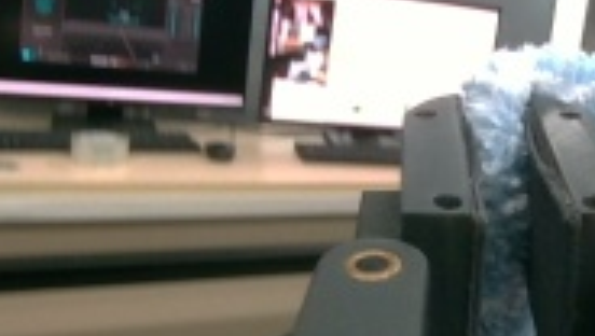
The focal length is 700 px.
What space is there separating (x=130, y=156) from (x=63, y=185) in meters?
0.23

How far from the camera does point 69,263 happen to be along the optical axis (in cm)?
100.1

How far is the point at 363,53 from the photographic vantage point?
1755 millimetres

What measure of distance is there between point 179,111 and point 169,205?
20.89 inches

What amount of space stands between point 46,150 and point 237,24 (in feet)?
1.71

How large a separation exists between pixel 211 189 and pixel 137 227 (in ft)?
0.47

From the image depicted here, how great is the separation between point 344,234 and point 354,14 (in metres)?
0.59

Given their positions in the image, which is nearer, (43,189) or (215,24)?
(43,189)

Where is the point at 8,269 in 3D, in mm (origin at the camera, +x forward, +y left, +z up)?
(972, 357, -126)

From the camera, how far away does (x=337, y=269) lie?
0.07 metres

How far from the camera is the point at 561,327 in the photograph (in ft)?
0.25

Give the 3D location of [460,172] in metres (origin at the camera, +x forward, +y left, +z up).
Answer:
(0.086, -0.020, -0.001)

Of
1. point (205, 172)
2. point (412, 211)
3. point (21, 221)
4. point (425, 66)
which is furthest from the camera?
point (425, 66)

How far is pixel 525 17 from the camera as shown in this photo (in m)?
4.39

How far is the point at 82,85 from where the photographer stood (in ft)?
5.36

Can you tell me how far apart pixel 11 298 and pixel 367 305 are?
1.37m

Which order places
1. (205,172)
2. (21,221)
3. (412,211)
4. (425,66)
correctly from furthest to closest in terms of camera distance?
(425,66) > (205,172) > (21,221) > (412,211)

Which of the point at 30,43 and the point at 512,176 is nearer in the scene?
the point at 512,176

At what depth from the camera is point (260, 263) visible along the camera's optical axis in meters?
1.08

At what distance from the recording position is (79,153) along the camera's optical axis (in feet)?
4.54

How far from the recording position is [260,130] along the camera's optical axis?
1.82 metres

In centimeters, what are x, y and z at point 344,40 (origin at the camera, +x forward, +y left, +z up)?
(173.5, -12.0, 31.8)
